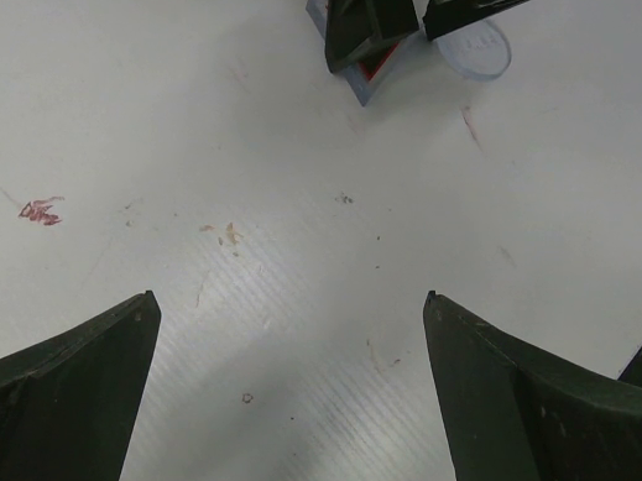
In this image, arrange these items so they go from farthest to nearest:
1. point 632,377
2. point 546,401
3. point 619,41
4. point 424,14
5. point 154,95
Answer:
point 619,41 > point 424,14 > point 632,377 > point 154,95 > point 546,401

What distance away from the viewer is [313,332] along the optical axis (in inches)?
8.55

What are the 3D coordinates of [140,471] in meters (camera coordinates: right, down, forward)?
(-0.069, 0.088, 0.179)

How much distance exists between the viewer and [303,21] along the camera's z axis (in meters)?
0.279

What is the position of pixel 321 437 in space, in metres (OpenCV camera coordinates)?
(0.000, 0.083, 0.202)

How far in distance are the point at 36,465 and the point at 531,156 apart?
28.7 cm

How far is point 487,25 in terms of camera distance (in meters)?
0.321

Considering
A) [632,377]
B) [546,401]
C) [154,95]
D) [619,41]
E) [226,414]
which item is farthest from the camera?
[619,41]

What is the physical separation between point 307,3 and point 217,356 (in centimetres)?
20.7

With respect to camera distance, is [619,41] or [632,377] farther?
[619,41]

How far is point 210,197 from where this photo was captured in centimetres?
22.6

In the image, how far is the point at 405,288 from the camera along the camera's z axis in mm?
238

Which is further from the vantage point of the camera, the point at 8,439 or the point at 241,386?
the point at 241,386

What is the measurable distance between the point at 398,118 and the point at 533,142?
3.49 inches

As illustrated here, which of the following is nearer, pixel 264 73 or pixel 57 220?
pixel 57 220

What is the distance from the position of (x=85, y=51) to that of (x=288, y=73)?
10.2cm

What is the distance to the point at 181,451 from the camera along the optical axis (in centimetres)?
18.6

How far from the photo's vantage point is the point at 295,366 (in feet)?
0.687

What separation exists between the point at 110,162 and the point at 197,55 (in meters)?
0.076

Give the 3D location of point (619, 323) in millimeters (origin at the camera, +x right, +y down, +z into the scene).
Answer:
(164, 46, 267)

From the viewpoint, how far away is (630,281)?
280 mm

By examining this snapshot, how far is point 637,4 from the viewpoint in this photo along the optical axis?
37.8 centimetres

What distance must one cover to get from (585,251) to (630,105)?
5.04 inches
